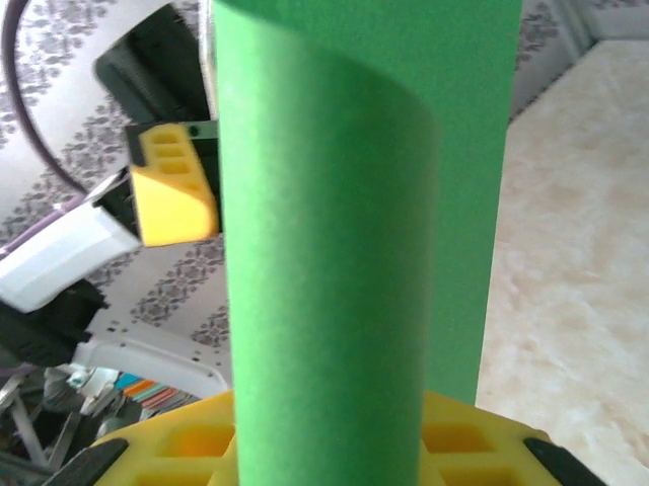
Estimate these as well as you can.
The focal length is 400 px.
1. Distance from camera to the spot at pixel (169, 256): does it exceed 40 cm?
yes
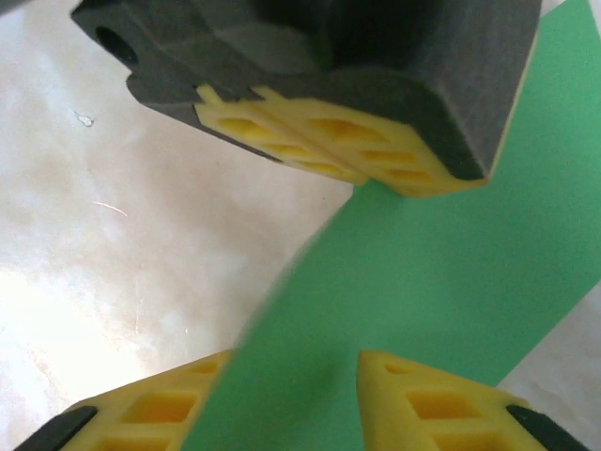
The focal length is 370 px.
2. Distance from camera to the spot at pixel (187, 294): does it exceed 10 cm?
yes
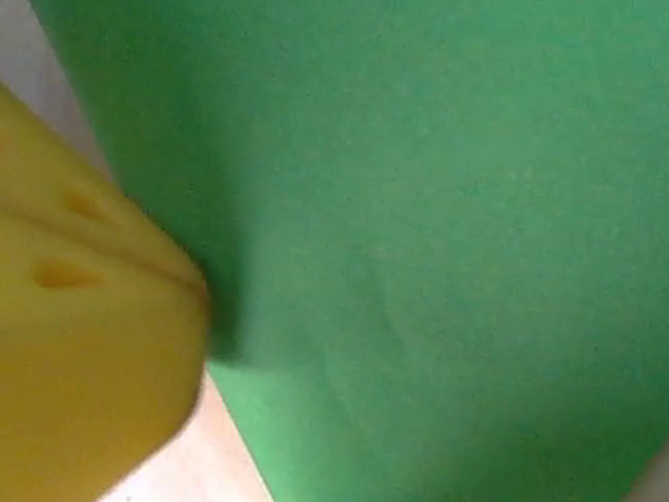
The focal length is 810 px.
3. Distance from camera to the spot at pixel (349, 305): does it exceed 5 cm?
yes
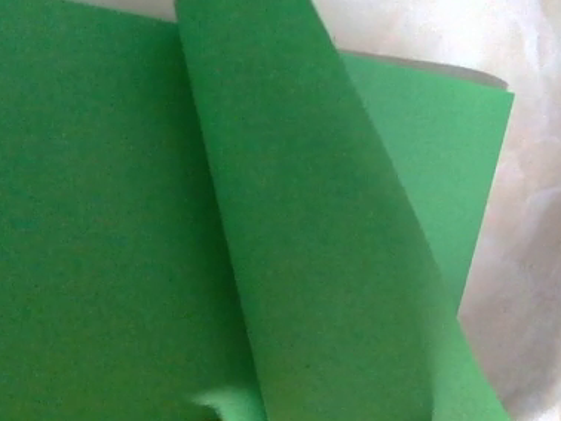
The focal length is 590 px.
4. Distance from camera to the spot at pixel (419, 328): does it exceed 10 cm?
no
